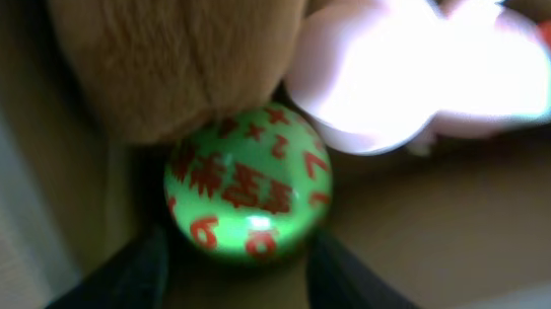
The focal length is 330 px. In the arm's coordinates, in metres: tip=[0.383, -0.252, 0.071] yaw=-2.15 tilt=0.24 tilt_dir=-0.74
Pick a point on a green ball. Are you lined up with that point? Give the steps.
Green ball: at (249, 172)
Going straight down, the gripper lands at: (225, 228)
Error right in the image ≈ 0.007 m
Error up in the image ≈ 0.017 m
Image right, in the arm's axes = (cos(yaw), sin(yaw)) = (cos(-2.15), sin(-2.15)) = (-0.547, -0.837)
Image up, in the arm's axes = (-sin(yaw), cos(yaw)) = (0.837, -0.547)
Move = error right * image right + error up * image up = 0.007 * (-0.547, -0.837) + 0.017 * (0.837, -0.547) = (0.010, -0.015) m
Goal = tip + move = (0.383, -0.252) + (0.010, -0.015) = (0.393, -0.267) m
Length of the move = sqrt(0.010^2 + (-0.015)^2) = 0.018 m
Lined up (within 0.02 m)? 0.018 < 0.02, so yes
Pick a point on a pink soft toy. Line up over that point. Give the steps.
Pink soft toy: at (413, 70)
Going straight down, the gripper lands at: (225, 228)
Error right in the image ≈ 0.060 m
Error up in the image ≈ 0.049 m
Image right, in the arm's axes = (cos(yaw), sin(yaw)) = (cos(-2.15), sin(-2.15)) = (-0.547, -0.837)
Image up, in the arm's axes = (-sin(yaw), cos(yaw)) = (0.837, -0.547)
Move = error right * image right + error up * image up = 0.060 * (-0.547, -0.837) + 0.049 * (0.837, -0.547) = (0.008, -0.077) m
Goal = tip + move = (0.383, -0.252) + (0.008, -0.077) = (0.391, -0.329) m
Length of the move = sqrt(0.008^2 + (-0.077)^2) = 0.077 m
Already lined up (within 0.02 m)? 0.077 >= 0.02, so no
